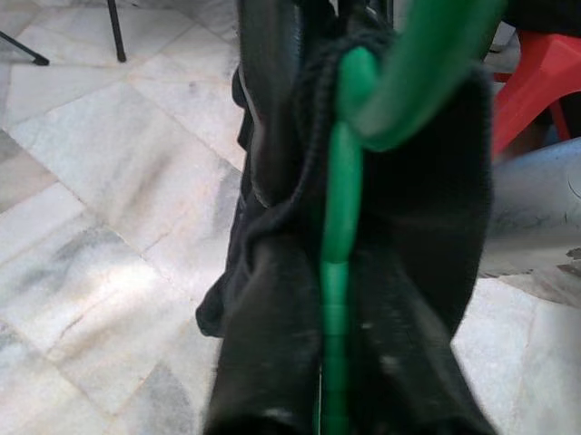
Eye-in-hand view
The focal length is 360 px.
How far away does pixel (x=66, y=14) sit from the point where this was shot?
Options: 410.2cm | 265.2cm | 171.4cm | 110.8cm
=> 110.8cm
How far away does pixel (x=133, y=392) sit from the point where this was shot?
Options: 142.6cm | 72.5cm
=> 72.5cm
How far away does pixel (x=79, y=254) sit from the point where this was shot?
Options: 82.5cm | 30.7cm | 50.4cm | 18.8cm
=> 82.5cm
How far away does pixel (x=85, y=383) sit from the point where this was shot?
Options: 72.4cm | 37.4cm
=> 72.4cm
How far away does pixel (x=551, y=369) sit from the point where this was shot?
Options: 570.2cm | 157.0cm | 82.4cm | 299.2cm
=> 82.4cm
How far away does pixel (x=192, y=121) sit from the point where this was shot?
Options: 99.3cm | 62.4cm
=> 99.3cm
